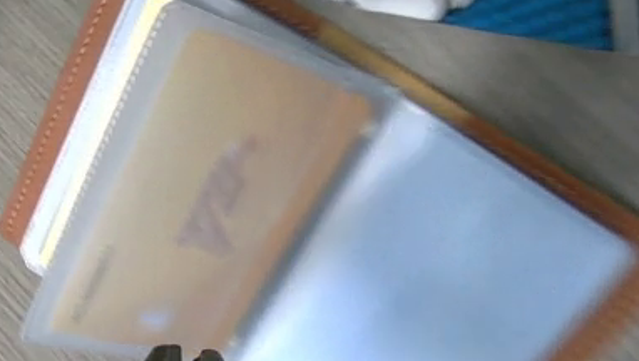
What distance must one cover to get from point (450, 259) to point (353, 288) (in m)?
0.03

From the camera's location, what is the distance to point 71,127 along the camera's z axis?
208 millimetres

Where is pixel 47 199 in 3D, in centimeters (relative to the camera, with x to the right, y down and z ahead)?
(-8.0, 0.5, 20.5)

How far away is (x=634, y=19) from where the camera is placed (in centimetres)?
16.2

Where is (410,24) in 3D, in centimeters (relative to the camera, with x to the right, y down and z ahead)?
(2.1, -3.7, 18.9)

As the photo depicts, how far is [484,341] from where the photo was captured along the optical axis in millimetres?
183

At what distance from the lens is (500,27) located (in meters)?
0.17

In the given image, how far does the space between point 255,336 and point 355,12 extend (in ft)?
0.29

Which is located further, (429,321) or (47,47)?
(47,47)

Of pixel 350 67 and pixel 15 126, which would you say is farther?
pixel 15 126

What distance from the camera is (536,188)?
0.18 meters

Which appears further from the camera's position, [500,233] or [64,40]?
[64,40]

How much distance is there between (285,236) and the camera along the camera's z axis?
0.19m

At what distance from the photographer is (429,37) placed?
0.618 ft

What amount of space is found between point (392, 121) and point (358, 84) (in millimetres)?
12

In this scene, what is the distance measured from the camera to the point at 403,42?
0.622 feet

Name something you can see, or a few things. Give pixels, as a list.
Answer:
- yellow card (198, 201)

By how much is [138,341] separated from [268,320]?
0.117 feet
